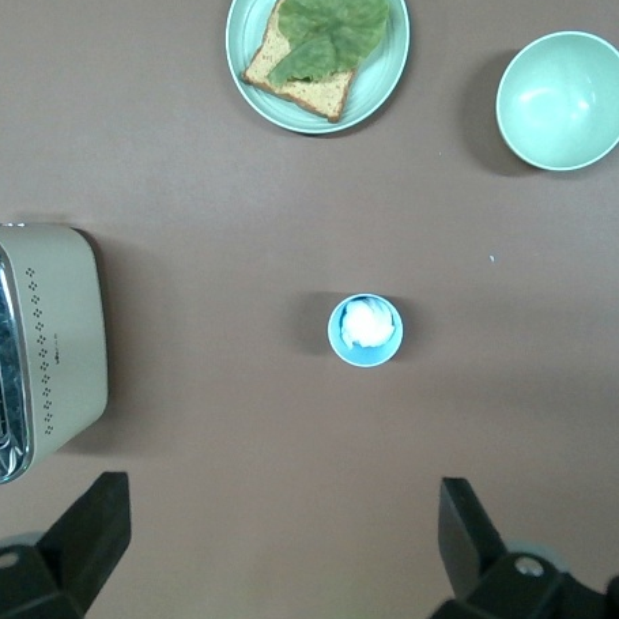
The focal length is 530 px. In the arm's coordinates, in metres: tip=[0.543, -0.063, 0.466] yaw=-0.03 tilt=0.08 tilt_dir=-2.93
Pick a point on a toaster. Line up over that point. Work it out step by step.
Toaster: at (7, 293)
Where the gripper would land: (340, 319)
Gap right in the picture ≈ -0.295 m
Gap up in the picture ≈ 0.045 m
Picture right, in the arm's axes = (cos(yaw), sin(yaw)) = (cos(-0.03), sin(-0.03)) = (1.000, -0.030)
Picture up, in the arm's axes = (-sin(yaw), cos(yaw)) = (0.030, 1.000)
Move = gap right × picture right + gap up × picture up = -0.295 × (1.000, -0.030) + 0.045 × (0.030, 1.000) = (-0.294, 0.054) m
Goal = tip + move = (0.543, -0.063) + (-0.294, 0.054) = (0.249, -0.009) m
Distance to move = √((-0.294)² + 0.054²) = 0.299 m
Already lined up (within 0.02 m)? 0.299 ≥ 0.02, so no
